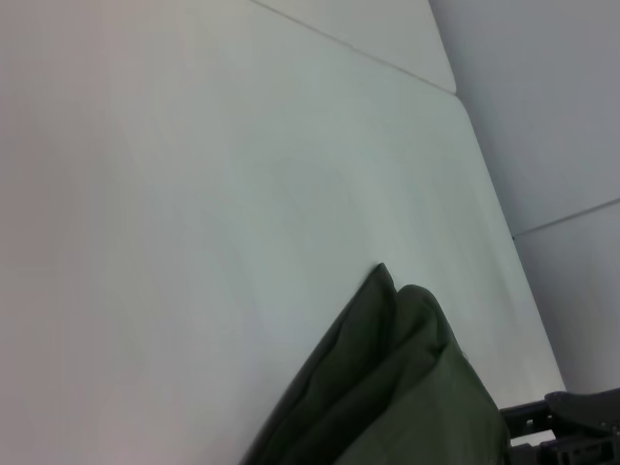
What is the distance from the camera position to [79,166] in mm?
304

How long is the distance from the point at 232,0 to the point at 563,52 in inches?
19.30

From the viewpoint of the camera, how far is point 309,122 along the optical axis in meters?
0.495

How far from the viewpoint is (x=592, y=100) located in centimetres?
77.3

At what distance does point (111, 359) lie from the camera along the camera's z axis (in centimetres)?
28.1

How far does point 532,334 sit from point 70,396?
602mm

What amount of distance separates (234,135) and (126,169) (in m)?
0.101

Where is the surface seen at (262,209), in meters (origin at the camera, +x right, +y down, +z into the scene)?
(-0.030, -0.014, 0.406)

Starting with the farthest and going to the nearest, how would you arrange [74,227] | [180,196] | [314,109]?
[314,109] → [180,196] → [74,227]

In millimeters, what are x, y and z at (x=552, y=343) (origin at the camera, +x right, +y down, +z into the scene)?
(307, 141, 815)

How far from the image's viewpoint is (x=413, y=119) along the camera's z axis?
67.7 cm

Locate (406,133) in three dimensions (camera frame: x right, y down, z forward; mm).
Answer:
(97, -100, 647)

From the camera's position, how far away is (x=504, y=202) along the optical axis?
839 mm

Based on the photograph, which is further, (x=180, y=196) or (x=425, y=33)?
(x=425, y=33)

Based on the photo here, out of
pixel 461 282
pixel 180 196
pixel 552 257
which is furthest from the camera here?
pixel 552 257

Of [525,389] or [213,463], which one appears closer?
[213,463]

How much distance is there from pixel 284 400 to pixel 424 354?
4.84 inches

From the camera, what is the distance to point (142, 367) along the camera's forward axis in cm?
29.3

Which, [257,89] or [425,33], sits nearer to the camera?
[257,89]

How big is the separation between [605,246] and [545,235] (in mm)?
70

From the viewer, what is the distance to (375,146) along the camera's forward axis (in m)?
0.577

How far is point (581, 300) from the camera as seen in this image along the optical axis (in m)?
0.792

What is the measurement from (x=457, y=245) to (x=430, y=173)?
80 millimetres
